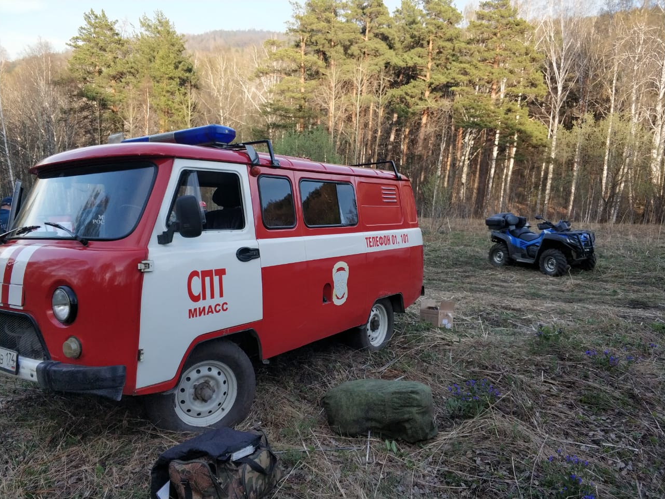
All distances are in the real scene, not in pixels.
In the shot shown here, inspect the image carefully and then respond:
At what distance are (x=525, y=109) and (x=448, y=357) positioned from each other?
2666 cm

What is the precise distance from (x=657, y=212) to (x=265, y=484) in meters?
23.2

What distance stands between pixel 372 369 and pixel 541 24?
33494 millimetres

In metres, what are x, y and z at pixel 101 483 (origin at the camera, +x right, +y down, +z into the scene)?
(-1.50, 1.52, 2.94)

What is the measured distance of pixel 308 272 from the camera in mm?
4352

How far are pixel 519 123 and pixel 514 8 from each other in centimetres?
744

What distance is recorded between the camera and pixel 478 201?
3359 cm

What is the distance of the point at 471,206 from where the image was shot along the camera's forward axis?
26.4 meters

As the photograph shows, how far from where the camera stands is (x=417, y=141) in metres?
32.1

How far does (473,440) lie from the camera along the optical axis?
11.8ft

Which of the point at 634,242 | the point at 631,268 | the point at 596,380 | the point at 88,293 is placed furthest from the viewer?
the point at 634,242

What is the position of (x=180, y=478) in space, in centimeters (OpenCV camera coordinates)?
(-87, 131, 258)

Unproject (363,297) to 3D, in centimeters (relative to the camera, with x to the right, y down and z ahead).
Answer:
(36, 55, 520)

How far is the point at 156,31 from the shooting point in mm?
31984

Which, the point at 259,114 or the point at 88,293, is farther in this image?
the point at 259,114

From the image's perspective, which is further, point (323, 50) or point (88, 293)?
point (323, 50)

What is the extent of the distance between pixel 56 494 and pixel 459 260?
11.9 meters

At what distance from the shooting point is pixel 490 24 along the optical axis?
27813 millimetres

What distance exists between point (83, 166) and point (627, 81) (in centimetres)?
3377

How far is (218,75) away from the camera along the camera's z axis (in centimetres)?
3628

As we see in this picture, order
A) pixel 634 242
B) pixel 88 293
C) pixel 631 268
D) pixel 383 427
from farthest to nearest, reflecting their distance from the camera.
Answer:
pixel 634 242, pixel 631 268, pixel 383 427, pixel 88 293

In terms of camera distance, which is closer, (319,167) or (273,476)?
(273,476)

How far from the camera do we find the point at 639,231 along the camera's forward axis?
18250 mm
